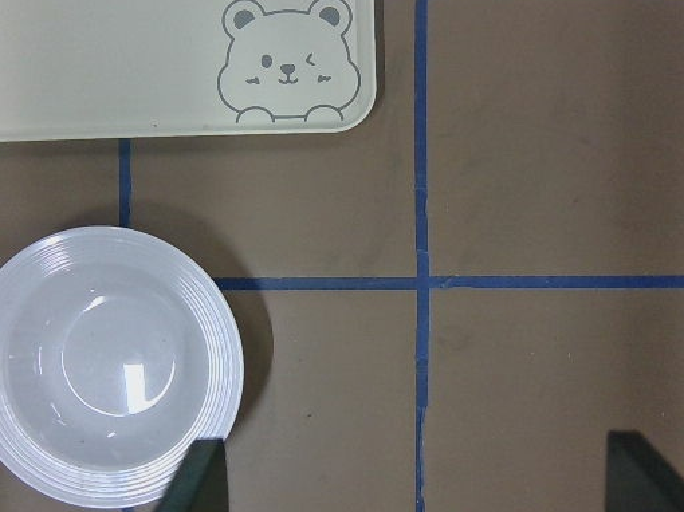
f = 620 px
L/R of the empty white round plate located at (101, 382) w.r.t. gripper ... Left
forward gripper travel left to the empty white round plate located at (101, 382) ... 340 millimetres
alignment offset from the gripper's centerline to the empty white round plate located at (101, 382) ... Left by 230 millimetres and down by 111 millimetres
